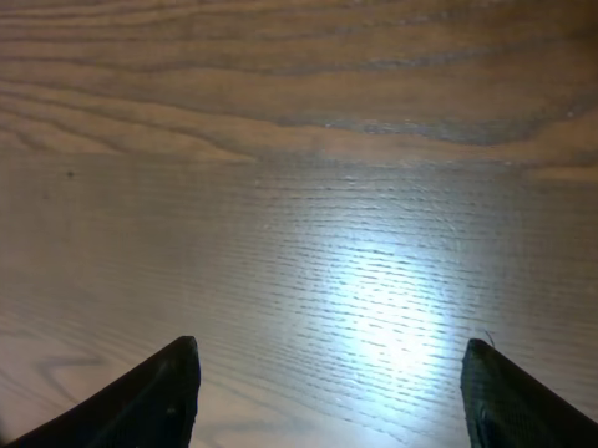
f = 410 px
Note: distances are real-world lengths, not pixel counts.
distance from the spot at x=66, y=128 to the spot at x=216, y=351 is roughly 189 mm
From where the picture was taken, the spot at x=106, y=234 is about 310 mm away.
Looking through the camera, the spot at x=315, y=126 is about 210 mm away.
The spot at x=66, y=128 has a depth from the camera of 295 mm.
The depth of the spot at x=216, y=351 is 295 mm.
